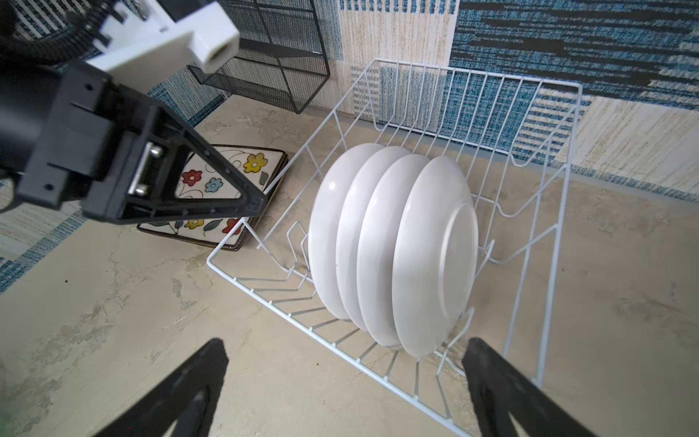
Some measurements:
**Which one is more distant from the lens: the spot at (232,37) or the spot at (461,389)? Answer in a sentence.**
The spot at (461,389) is more distant.

**Find the depth of the spot at (513,47). Answer in a sentence.**
I'd say 36.4 cm.

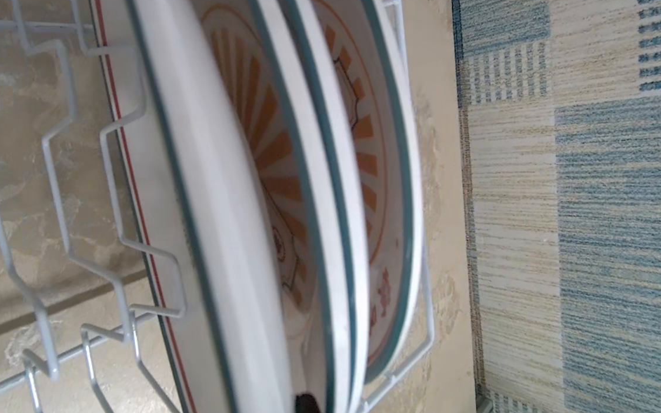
**Find the depth of the spot at (567,41). Answer in a sentence.**
I'd say 52.1 cm.

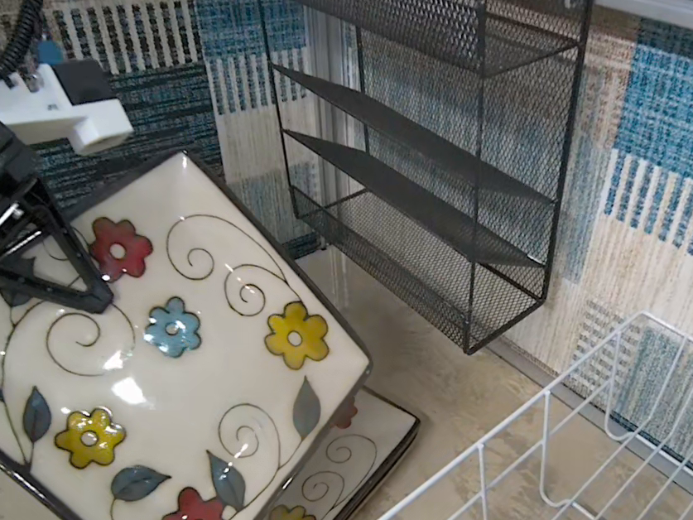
**Find the depth of the spot at (55,270). Answer in a sentence.**
I'd say 37.5 cm.

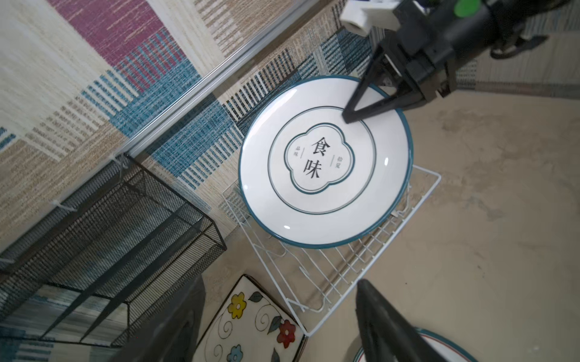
**Find the depth of the spot at (114,293). Answer in a sentence.**
I'd say 54.9 cm.

